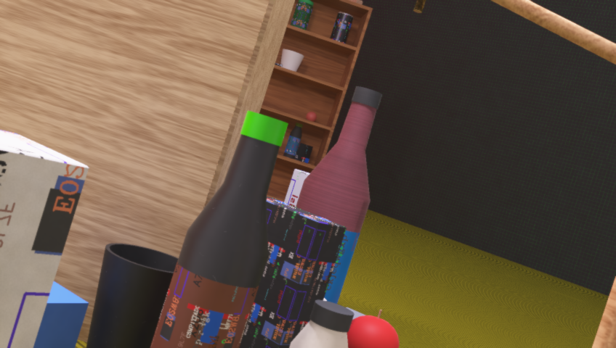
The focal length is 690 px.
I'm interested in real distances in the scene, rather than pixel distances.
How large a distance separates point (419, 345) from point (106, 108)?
0.61 meters

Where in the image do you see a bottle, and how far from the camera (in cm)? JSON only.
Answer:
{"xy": [224, 249], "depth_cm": 46.2}

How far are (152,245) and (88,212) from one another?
0.205 ft

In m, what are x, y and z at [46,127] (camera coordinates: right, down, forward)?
(-0.224, -0.040, 0.596)

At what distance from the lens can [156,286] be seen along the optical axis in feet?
1.69

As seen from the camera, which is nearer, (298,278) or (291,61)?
(298,278)

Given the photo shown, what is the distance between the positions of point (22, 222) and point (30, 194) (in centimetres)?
1.6

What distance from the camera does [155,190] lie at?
599 millimetres

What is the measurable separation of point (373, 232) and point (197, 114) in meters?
2.14

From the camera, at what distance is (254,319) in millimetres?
572

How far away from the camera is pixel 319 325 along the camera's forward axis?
1.623ft

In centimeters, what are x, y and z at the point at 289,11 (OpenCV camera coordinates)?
(-2.2, -19.3, 82.3)

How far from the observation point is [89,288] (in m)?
0.60

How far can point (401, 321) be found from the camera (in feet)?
3.71

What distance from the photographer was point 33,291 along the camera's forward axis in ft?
1.28

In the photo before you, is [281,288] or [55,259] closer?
[55,259]

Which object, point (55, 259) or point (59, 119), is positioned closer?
point (55, 259)

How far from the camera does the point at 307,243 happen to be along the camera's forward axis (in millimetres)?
551
